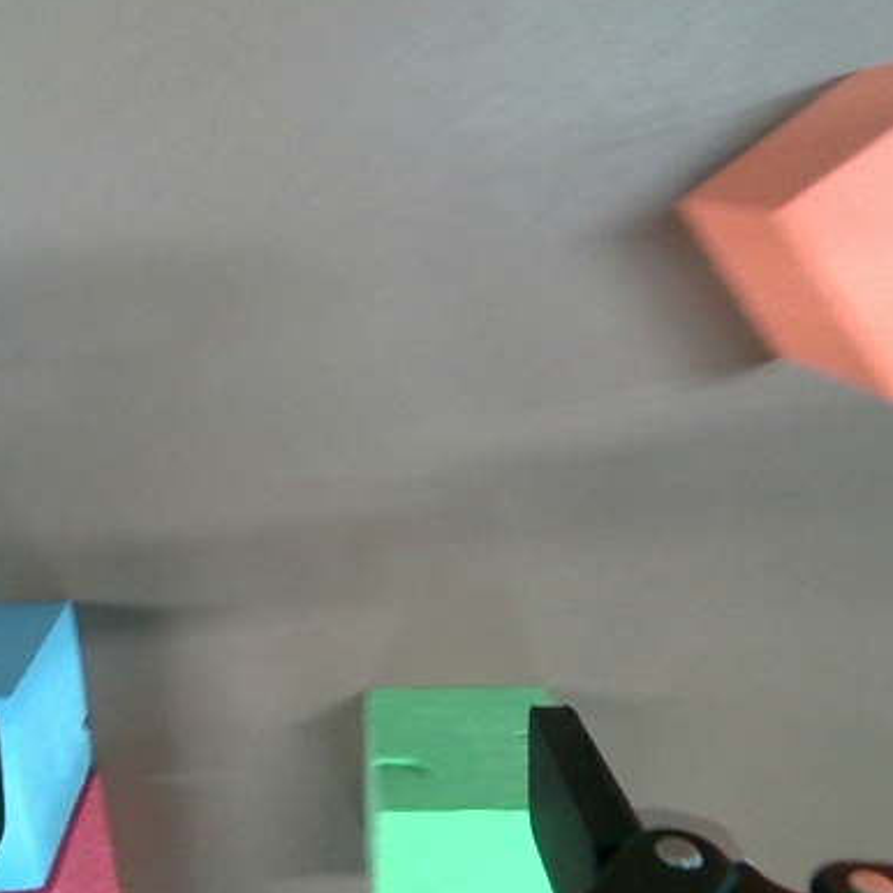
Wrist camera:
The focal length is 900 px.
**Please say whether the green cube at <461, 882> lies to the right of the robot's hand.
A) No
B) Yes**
B)

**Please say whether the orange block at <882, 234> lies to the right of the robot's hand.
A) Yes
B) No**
A)

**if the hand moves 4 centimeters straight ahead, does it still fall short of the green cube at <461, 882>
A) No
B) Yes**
B)

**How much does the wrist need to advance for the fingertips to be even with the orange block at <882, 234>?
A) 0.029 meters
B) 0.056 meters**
B)

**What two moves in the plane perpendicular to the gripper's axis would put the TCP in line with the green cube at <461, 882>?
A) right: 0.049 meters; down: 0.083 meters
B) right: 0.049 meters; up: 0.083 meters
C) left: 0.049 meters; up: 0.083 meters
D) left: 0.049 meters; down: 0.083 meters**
A)

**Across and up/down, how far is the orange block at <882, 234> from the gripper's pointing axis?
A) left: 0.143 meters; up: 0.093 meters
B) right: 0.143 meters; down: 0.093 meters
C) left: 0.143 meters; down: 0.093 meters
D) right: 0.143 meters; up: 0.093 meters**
D)

